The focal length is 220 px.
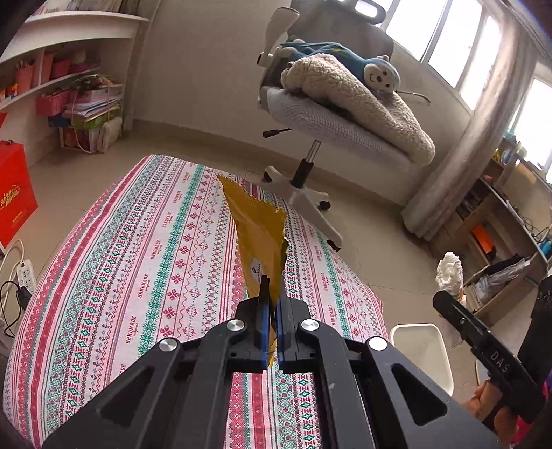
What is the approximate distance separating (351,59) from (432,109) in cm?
103.1

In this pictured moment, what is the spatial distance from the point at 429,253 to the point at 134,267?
1727mm

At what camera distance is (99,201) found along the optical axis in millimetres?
333

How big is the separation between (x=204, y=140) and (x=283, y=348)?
4.279ft

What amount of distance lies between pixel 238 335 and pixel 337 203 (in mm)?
1270

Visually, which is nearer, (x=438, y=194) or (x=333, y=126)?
(x=333, y=126)

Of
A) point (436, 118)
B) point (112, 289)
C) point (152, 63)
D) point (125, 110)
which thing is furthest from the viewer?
point (436, 118)

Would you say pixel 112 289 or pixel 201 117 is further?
pixel 201 117

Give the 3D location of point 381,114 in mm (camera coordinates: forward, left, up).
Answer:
(446, -265, 277)

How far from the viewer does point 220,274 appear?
0.34 m

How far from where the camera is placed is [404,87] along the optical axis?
943 mm

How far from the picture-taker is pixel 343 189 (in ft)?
4.63

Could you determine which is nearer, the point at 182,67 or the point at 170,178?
the point at 170,178

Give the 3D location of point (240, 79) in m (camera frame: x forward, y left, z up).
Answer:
(0.954, 0.184, 0.778)

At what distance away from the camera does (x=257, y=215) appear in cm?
9.7

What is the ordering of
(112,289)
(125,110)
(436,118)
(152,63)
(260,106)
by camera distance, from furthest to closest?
(436,118) → (125,110) → (152,63) → (260,106) → (112,289)

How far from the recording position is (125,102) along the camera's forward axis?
863 millimetres

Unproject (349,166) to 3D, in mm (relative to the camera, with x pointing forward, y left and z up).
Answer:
(1318, -479, 380)

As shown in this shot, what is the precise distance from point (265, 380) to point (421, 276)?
1216 mm

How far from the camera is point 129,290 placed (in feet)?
0.82

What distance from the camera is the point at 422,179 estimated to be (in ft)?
4.36

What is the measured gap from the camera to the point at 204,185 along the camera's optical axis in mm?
477

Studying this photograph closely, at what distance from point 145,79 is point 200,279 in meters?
1.25
